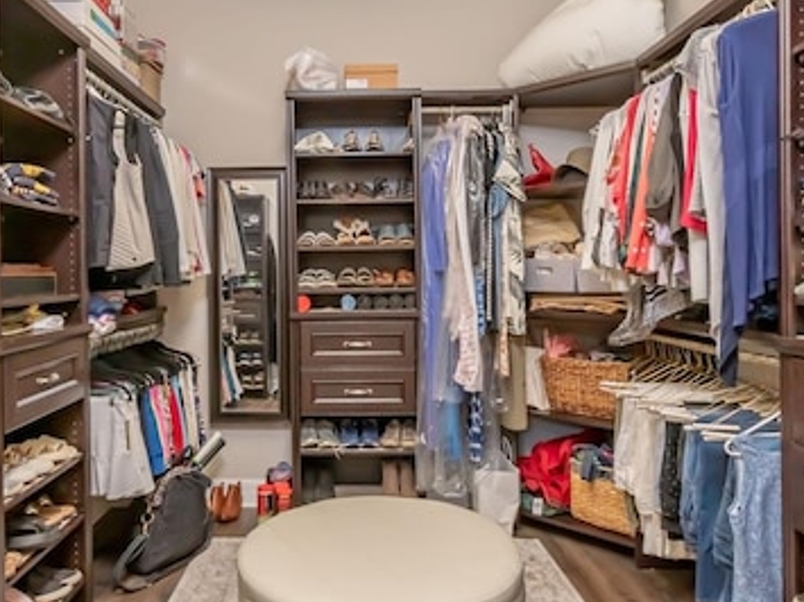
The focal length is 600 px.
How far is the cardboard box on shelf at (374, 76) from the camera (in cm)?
284.6
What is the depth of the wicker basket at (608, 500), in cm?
252.3
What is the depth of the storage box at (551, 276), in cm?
270.7
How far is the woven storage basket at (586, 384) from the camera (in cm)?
258.2
